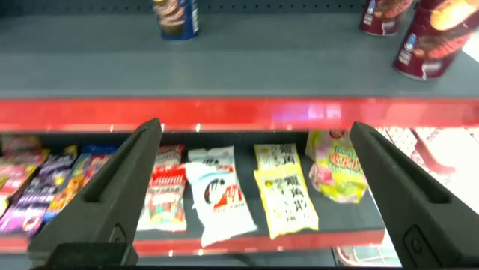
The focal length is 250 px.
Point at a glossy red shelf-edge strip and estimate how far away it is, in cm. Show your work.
Location: (188, 113)
Edge pixels: (239, 98), (239, 130)
Size in the image = 130 - 98 = 32 px
Actual size ≈ 3.4 cm
Distance = focal length * actual size / size in the image = 250 * 3.4 / 32 = 26.6 cm
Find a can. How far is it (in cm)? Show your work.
Location: (175, 11)
Edge pixels: (156, 20), (197, 20)
Size in the image = 197 - 156 = 41 px
Actual size ≈ 5.7 cm
Distance = focal length * actual size / size in the image = 250 * 5.7 / 41 = 34.8 cm
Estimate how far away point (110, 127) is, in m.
0.267
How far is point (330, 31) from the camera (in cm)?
38.2
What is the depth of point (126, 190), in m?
0.086
